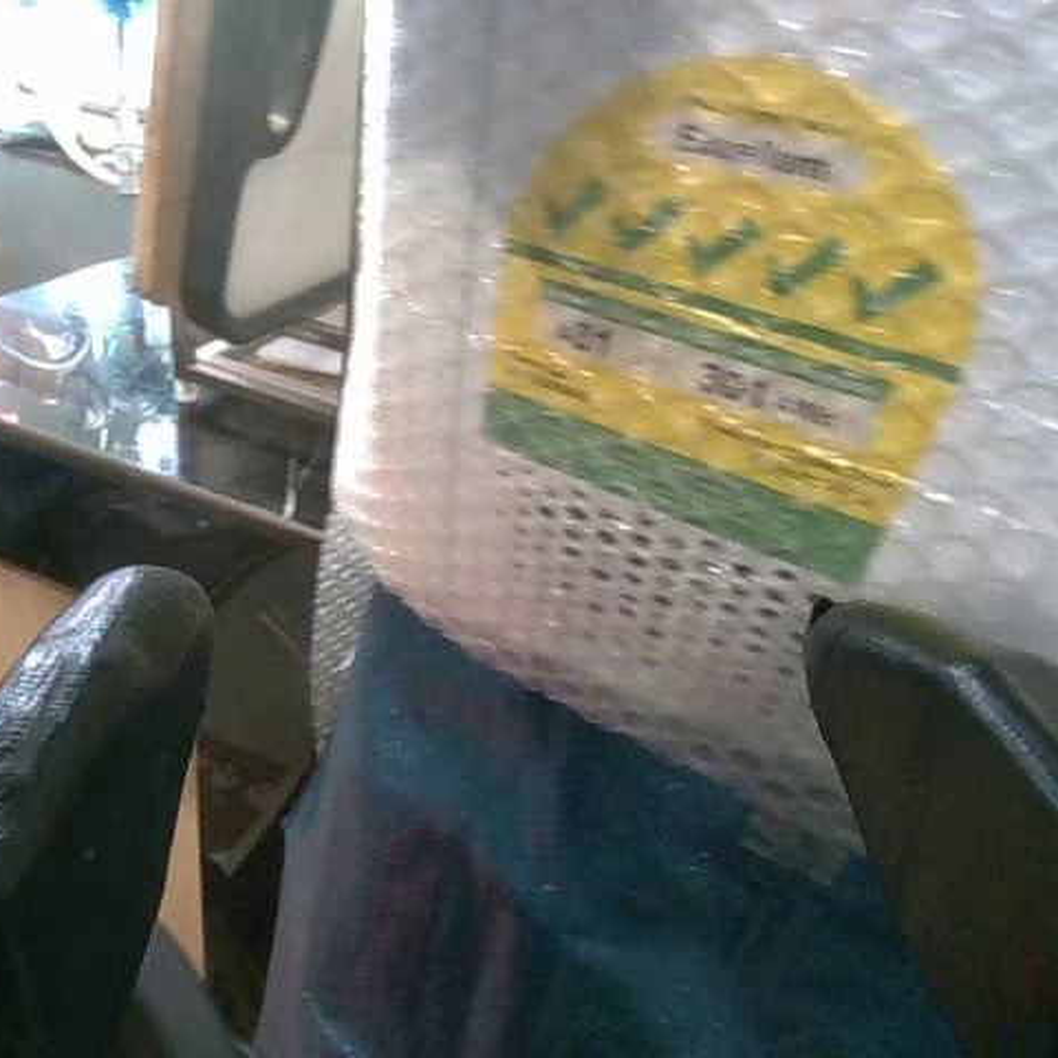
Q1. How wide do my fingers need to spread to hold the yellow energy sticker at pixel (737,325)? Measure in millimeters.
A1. 81 mm

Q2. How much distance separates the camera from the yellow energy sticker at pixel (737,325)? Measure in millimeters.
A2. 157 mm

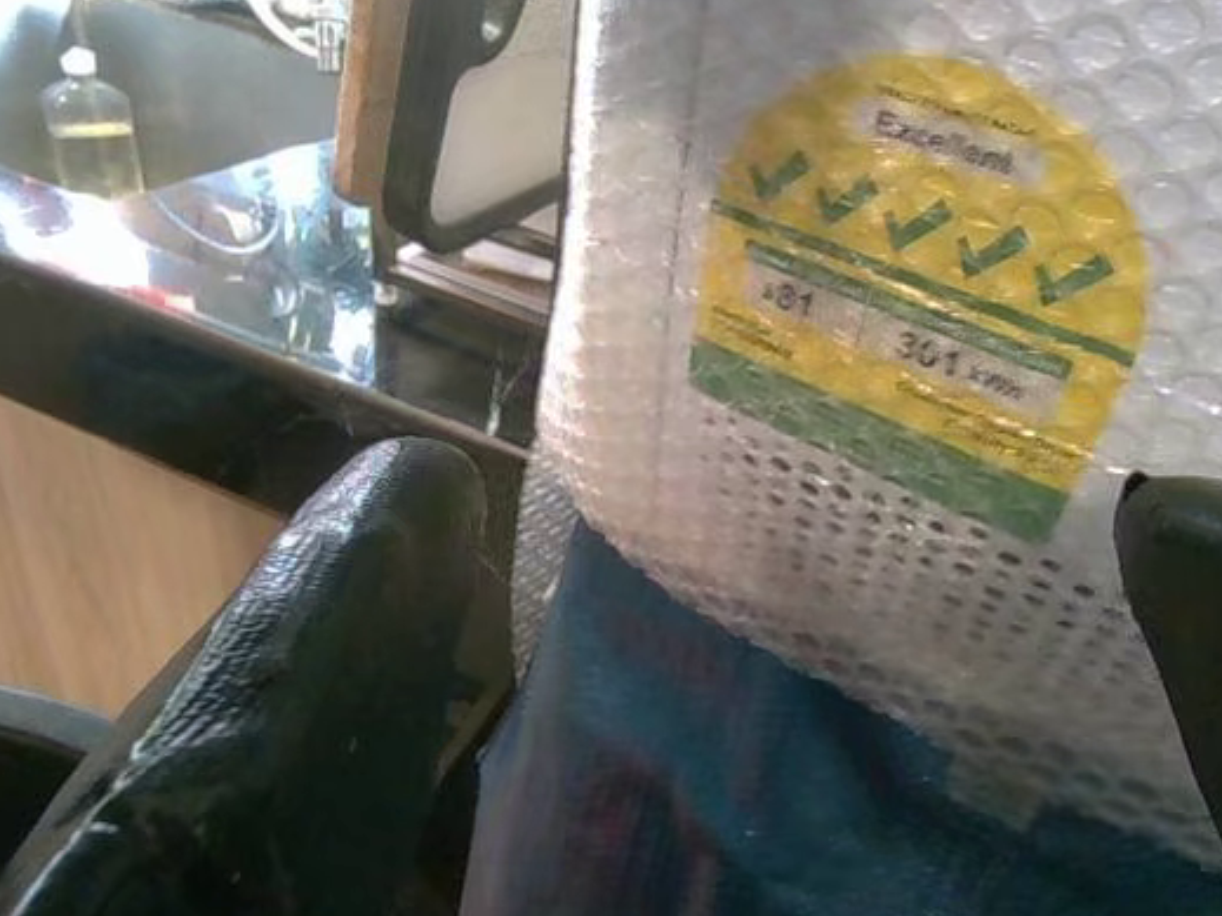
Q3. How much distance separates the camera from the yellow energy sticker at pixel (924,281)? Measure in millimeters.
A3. 173 mm

